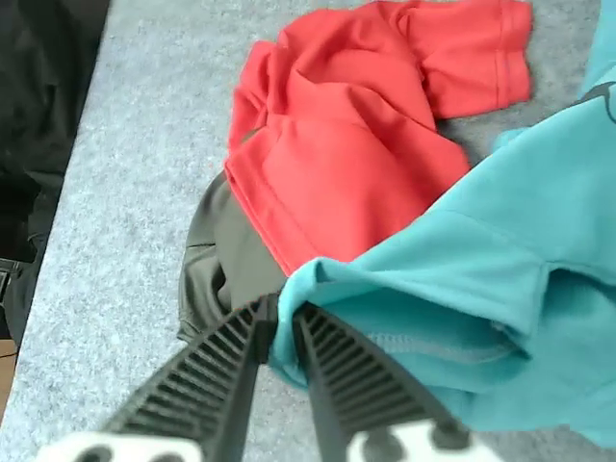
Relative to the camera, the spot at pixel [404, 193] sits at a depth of 221 millimetres.
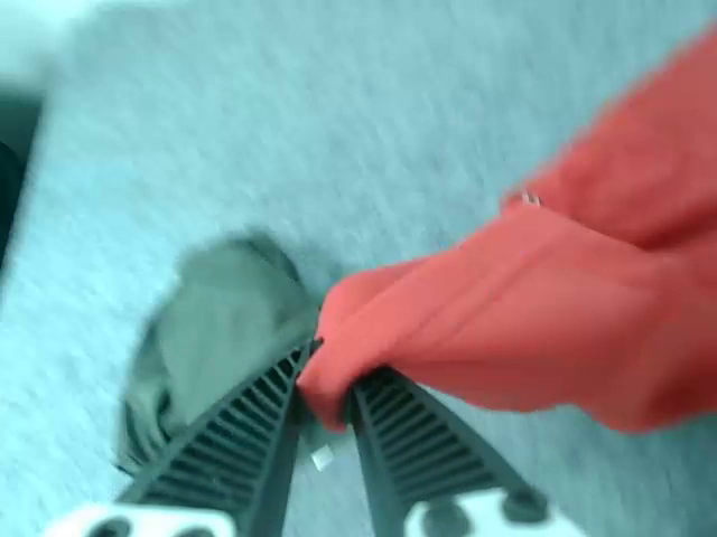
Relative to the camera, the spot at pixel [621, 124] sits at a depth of 234 millimetres.
